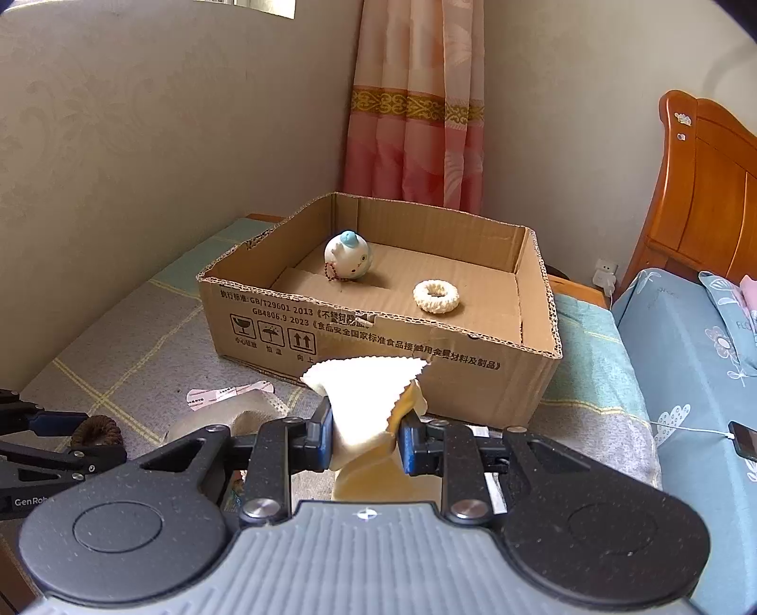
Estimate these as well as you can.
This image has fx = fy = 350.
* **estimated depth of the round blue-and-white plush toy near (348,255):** 327 millimetres
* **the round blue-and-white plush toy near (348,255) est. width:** 46 millimetres
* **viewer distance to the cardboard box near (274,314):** 230 millimetres
